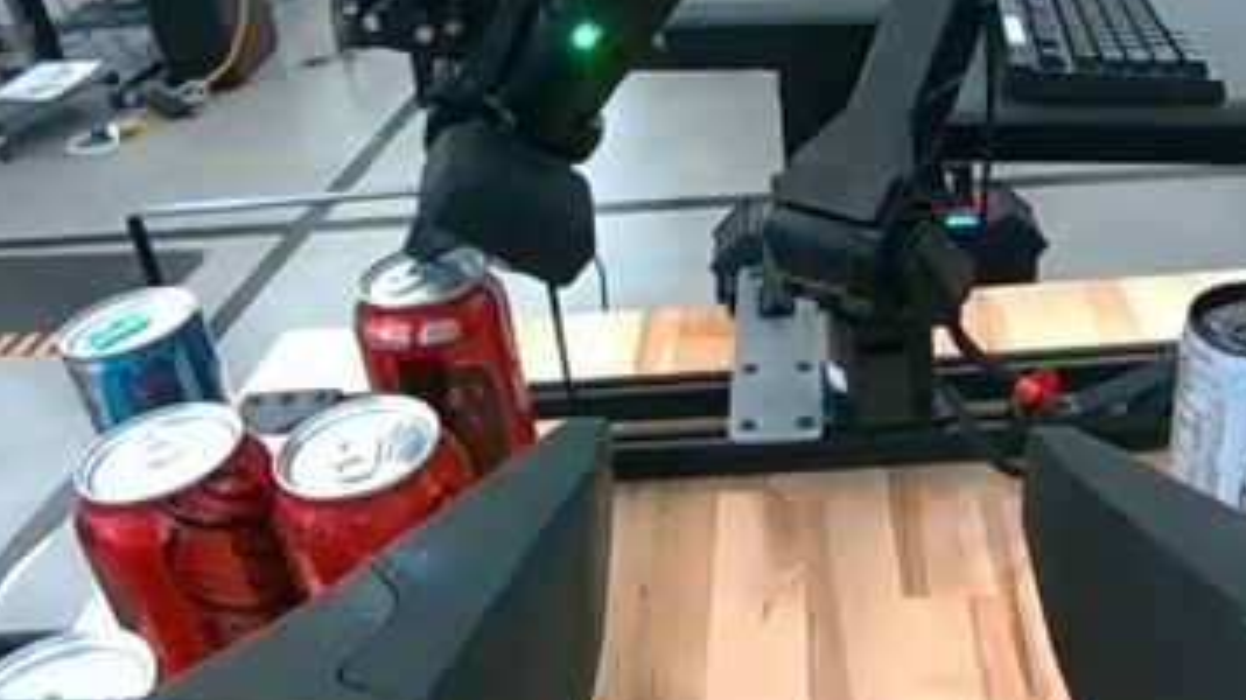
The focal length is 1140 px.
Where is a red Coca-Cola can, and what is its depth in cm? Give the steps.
Pixel: (439, 344)
Edges: (370, 379), (517, 347)
Size in pixels = √((517 − 370)² + (379 − 347)²) = 150 px
Real size ≈ 6.2 cm
Distance from the camera = focal length × real size / size in pixels = 1140 × 6.2 / 150 = 47.1 cm
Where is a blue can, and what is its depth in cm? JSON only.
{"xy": [134, 348], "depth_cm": 42.9}
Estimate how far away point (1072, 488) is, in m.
0.093
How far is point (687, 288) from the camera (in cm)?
253.1
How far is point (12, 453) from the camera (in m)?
2.227
